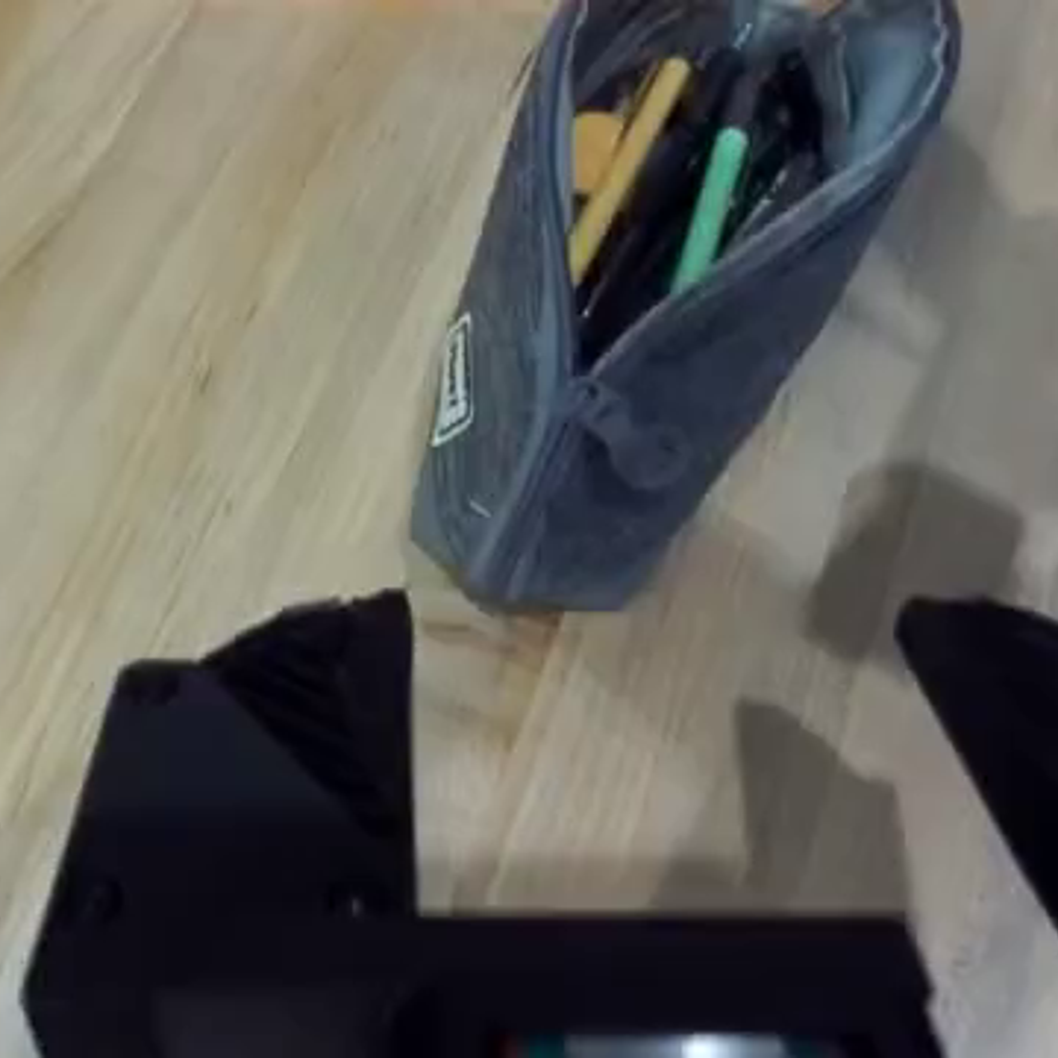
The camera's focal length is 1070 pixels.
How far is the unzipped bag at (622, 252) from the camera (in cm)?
30.9
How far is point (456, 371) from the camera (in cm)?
32.4
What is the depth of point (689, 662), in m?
0.33
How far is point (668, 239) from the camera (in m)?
0.35
